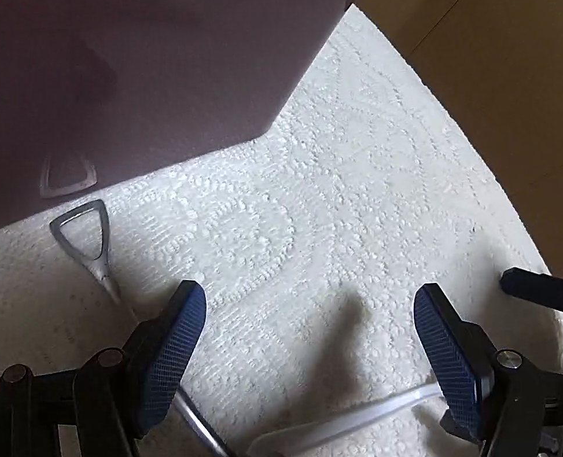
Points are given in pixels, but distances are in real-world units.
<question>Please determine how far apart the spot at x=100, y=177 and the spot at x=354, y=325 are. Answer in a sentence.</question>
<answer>A string stretched from the spot at x=100, y=177 to the spot at x=354, y=325 would measure 11.7 cm.</answer>
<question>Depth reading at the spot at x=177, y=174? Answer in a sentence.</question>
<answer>The spot at x=177, y=174 sits 14.1 cm from the camera.</answer>
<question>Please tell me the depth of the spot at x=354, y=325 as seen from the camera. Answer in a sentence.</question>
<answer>Relative to the camera, the spot at x=354, y=325 sits at a depth of 14.6 cm.</answer>
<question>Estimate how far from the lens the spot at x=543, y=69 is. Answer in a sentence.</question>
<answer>The camera's distance to the spot at x=543, y=69 comes out to 53.0 cm.</answer>
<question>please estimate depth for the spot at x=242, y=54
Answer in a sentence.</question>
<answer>In this image, the depth of the spot at x=242, y=54 is roughly 9.5 cm.</answer>
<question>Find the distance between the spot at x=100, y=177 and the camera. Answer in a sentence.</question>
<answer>The camera depth at the spot at x=100, y=177 is 11.7 cm.</answer>
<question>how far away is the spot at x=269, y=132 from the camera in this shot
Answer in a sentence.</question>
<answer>From the lens, the spot at x=269, y=132 is about 16.4 cm away.</answer>
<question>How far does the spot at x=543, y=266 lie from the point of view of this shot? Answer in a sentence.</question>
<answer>As far as I can tell, the spot at x=543, y=266 is 21.1 cm from the camera.</answer>
